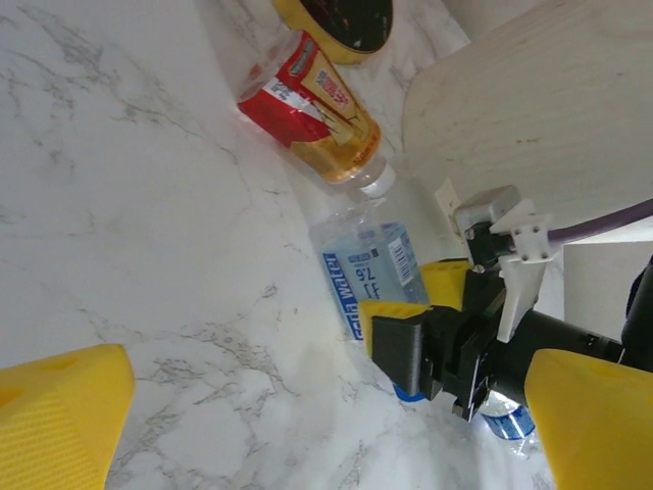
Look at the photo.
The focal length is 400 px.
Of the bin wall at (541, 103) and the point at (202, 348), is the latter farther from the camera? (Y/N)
N
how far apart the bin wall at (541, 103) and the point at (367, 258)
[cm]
18.4cm
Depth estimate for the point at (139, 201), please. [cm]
22.3cm
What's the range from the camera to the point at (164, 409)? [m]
0.220m
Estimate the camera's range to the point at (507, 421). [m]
0.421m
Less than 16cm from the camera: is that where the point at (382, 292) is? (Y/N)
N
